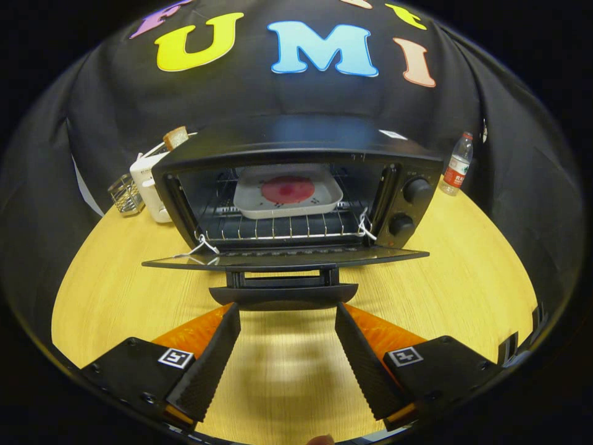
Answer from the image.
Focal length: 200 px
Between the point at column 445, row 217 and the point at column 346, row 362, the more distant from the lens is the point at column 445, row 217.
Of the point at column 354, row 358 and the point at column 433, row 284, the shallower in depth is the point at column 354, row 358.
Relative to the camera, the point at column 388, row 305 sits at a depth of 226 mm.
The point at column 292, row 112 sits 562 mm from the camera.
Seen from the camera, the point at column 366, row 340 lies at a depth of 87 mm.
